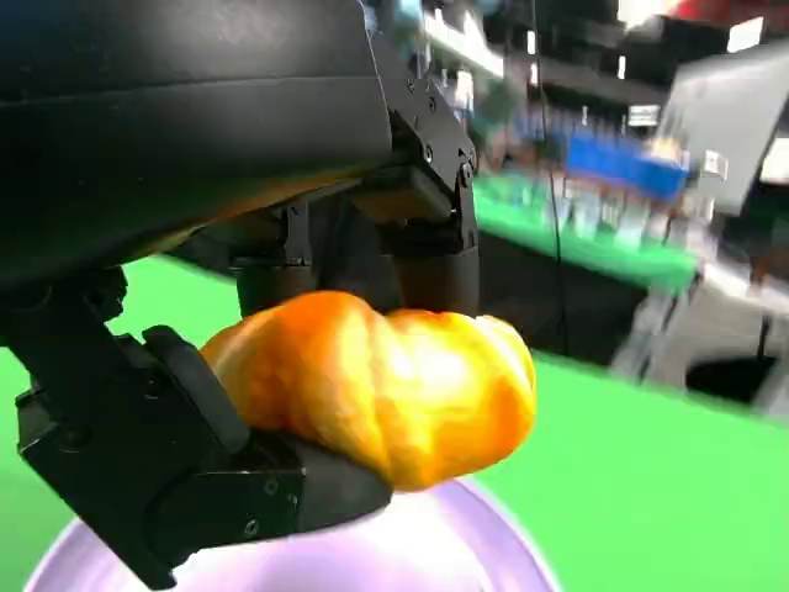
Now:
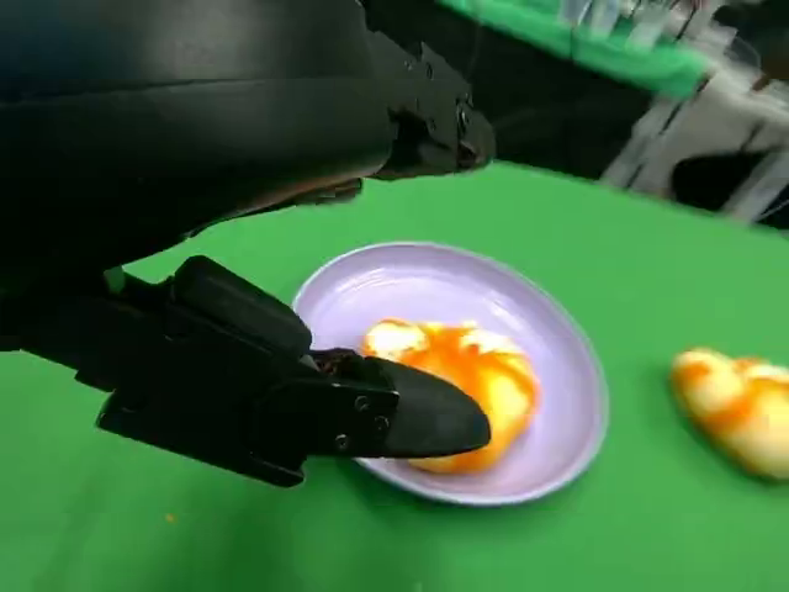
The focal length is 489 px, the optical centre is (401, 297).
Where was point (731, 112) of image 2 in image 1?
[733, 309]
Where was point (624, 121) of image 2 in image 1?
[622, 316]
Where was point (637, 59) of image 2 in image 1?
[626, 258]
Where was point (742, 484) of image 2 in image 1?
out of view
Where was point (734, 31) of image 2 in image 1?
[717, 235]
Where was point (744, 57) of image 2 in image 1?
[732, 260]
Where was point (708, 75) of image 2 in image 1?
[700, 271]
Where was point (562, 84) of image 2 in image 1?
[553, 280]
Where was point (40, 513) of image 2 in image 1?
out of view
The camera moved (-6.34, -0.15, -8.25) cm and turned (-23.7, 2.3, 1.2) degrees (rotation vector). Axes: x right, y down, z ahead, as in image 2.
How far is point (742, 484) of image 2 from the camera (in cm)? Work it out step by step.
Match in image 1: out of view, so can't triangulate
Estimated depth ~ 30.2 cm
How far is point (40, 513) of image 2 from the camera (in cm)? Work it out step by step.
Match in image 1: out of view, so can't triangulate
Estimated depth ~ 20.7 cm
